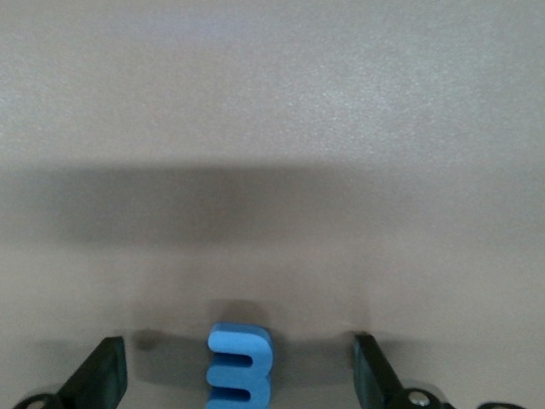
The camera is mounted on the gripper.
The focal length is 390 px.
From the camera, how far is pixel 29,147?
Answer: 13.8cm
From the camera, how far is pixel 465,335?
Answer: 14.2cm
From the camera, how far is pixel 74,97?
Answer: 13.5cm
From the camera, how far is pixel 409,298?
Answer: 14.1cm
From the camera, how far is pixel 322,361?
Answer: 14.5cm
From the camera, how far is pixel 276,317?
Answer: 14.4cm
